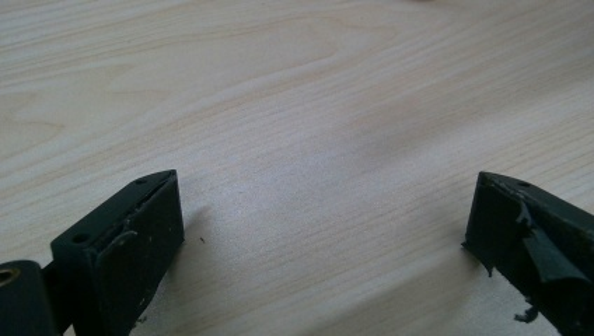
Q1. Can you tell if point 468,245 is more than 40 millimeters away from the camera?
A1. yes

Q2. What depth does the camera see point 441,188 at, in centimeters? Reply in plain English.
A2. The depth of point 441,188 is 10.5 centimeters.

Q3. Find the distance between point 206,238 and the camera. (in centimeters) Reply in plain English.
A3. Looking through the camera, point 206,238 is about 9.7 centimeters away.

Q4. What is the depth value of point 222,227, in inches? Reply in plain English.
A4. The depth of point 222,227 is 3.9 inches.

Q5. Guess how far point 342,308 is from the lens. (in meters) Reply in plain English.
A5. The depth of point 342,308 is 0.088 meters.

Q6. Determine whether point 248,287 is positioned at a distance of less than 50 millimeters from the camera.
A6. no

